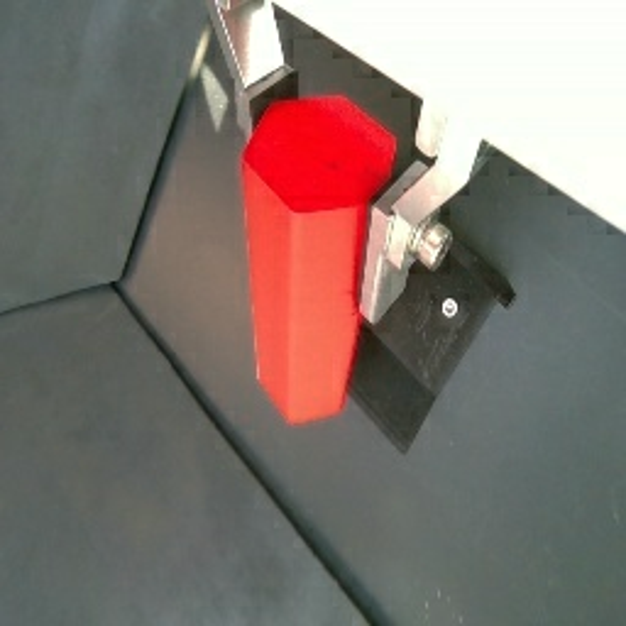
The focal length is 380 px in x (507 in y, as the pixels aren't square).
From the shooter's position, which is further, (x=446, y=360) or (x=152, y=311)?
(x=152, y=311)

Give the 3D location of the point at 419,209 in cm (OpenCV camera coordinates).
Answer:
(2.9, -2.0, 9.8)

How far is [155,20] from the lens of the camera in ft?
1.026

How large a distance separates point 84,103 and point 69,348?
17.6cm

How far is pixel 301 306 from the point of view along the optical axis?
0.129 m

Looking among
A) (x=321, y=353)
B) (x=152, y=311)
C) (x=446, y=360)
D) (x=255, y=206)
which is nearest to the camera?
(x=255, y=206)

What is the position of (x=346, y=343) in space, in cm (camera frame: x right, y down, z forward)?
(1.6, 0.9, 15.1)

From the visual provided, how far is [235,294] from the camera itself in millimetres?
344

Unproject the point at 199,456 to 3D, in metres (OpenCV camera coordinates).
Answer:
(-0.097, 0.098, 0.348)

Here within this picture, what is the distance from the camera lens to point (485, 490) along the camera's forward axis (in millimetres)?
270

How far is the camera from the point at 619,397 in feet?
0.761

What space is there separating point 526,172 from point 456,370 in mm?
108

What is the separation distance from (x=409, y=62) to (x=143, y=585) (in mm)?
347

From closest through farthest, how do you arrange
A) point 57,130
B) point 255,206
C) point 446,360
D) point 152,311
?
point 255,206 < point 446,360 < point 57,130 < point 152,311

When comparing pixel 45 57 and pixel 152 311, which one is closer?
pixel 45 57

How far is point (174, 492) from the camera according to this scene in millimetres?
335

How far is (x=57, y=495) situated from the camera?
1.081 ft

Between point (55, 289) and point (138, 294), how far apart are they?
0.271 ft

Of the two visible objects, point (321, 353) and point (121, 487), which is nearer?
point (321, 353)

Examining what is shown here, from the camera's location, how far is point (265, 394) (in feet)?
1.122

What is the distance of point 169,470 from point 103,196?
203 millimetres

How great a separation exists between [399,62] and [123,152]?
33.9cm

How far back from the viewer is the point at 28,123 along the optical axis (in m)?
0.326
